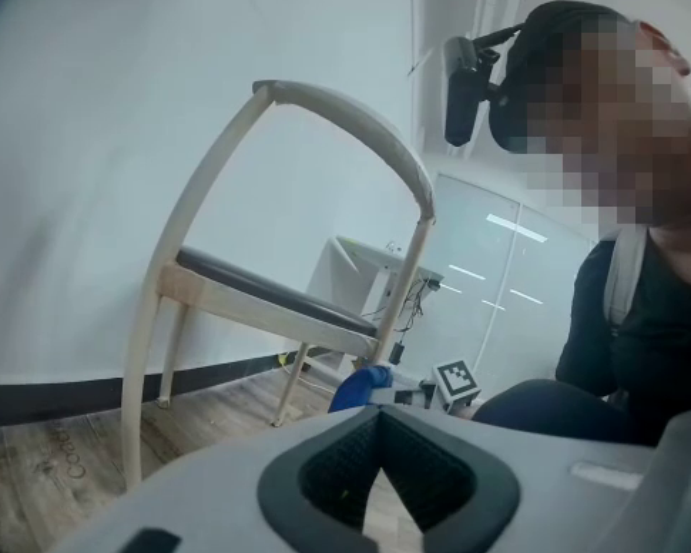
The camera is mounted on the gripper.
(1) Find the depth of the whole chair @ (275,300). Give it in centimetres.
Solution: 28 centimetres
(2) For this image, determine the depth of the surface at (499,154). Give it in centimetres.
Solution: 216 centimetres
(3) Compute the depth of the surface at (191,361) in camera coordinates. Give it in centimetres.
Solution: 55 centimetres
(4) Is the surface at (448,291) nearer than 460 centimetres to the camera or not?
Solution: Yes
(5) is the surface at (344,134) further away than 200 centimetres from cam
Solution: No
